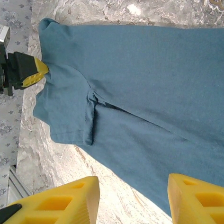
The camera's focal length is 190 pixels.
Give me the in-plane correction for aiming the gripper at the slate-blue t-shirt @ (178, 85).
Shift it 5.6 cm right and 0.8 cm up.
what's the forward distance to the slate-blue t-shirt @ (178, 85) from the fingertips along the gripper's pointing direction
14.5 cm more.
